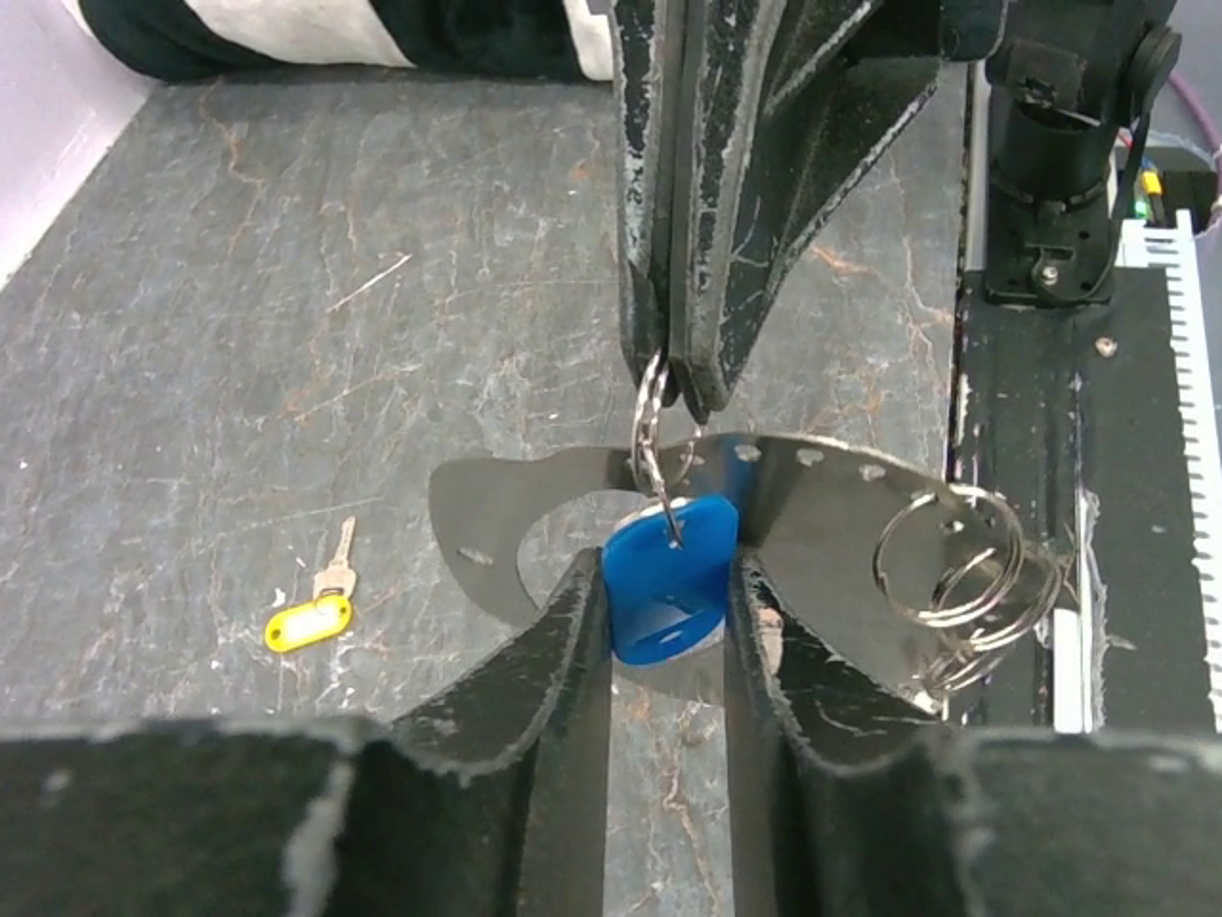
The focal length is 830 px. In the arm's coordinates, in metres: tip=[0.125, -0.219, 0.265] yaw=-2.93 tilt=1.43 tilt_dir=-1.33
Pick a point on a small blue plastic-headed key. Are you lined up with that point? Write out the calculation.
Small blue plastic-headed key: at (663, 577)
Spot straight below the gripper: (772, 796)
Gap right in the picture ≈ 0.002 m
Gap up in the picture ≈ -0.009 m (measured in the arm's xy plane; from this camera angle, the point appears above the landing spot)
Picture right, in the arm's axes = (cos(yaw), sin(yaw)) = (cos(-2.93), sin(-2.93)) = (-0.978, -0.210)
Picture up, in the arm's axes = (-sin(yaw), cos(yaw)) = (0.210, -0.978)
Move = gap right × picture right + gap up × picture up = 0.002 × (-0.978, -0.210) + (-0.009) × (0.210, -0.978) = (-0.004, 0.008) m
New position = tip + move = (0.125, -0.219) + (-0.004, 0.008) = (0.121, -0.211) m
Length of the move = √((-0.004)² + 0.008²) = 0.009 m
Lined up (within 0.02 m)? 0.009 < 0.02, so yes
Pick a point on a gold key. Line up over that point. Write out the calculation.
Gold key: at (337, 577)
Spot straight below the gripper: (772, 796)
Gap right in the picture ≈ -0.232 m
Gap up in the picture ≈ 0.120 m
Picture right, in the arm's axes = (cos(yaw), sin(yaw)) = (cos(-2.93), sin(-2.93)) = (-0.978, -0.210)
Picture up, in the arm's axes = (-sin(yaw), cos(yaw)) = (0.210, -0.978)
Move = gap right × picture right + gap up × picture up = -0.232 × (-0.978, -0.210) + 0.120 × (0.210, -0.978) = (0.252, -0.069) m
New position = tip + move = (0.125, -0.219) + (0.252, -0.069) = (0.377, -0.288) m
Length of the move = √(0.252² + (-0.069)²) = 0.261 m
Lined up already (within 0.02 m)? 0.261 ≥ 0.02, so no
